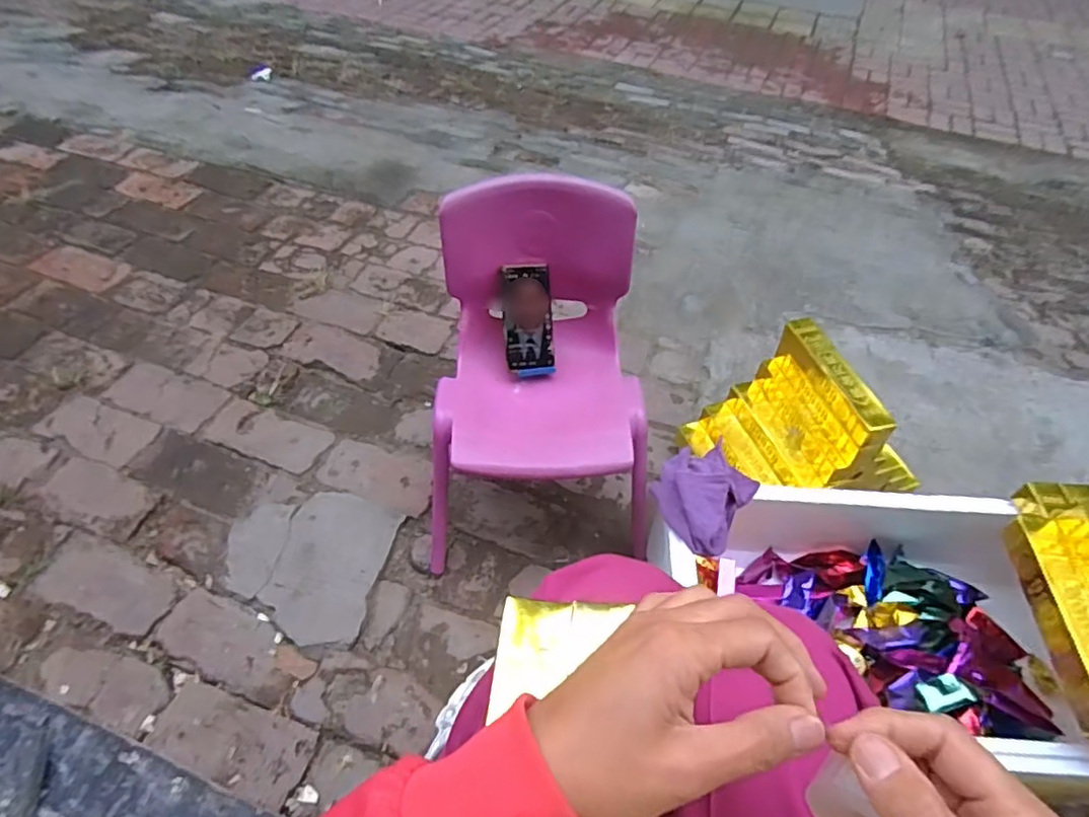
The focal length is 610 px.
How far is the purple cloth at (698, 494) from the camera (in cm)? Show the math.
Edges: (662, 465), (728, 534)
True span across the line of sight ≈ 12.5 cm
Span in pixels = √((728 − 662)² + (534 − 465)²) = 95 px
Depth = focal length × true span ÷ span in pixels = 610 × 12.5 ÷ 95 = 80.3 cm
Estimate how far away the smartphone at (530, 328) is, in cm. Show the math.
Edges: (523, 265), (533, 377)
True span across the line of sight ≈ 17.1 cm
Span in pixels = √((533 − 523)² + (377 − 265)²) = 112 px
Depth = focal length × true span ÷ span in pixels = 610 × 17.1 ÷ 112 = 93.1 cm
